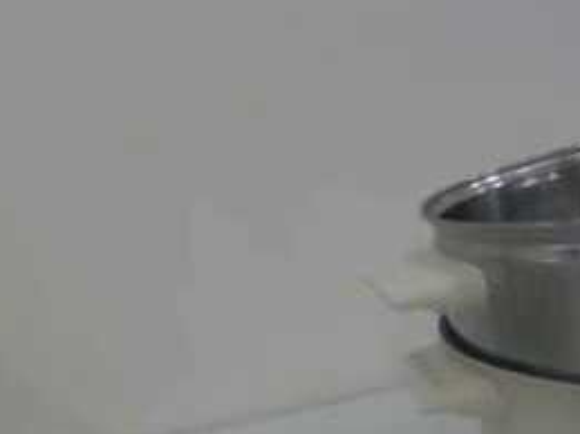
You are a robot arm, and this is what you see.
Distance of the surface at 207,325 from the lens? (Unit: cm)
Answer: 74.7
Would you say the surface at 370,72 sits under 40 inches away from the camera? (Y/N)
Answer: Y
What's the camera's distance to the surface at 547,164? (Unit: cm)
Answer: 54.9
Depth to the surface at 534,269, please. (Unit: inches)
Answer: 14.4
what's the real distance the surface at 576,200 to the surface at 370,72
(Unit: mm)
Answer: 264
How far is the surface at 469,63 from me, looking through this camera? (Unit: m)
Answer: 0.758
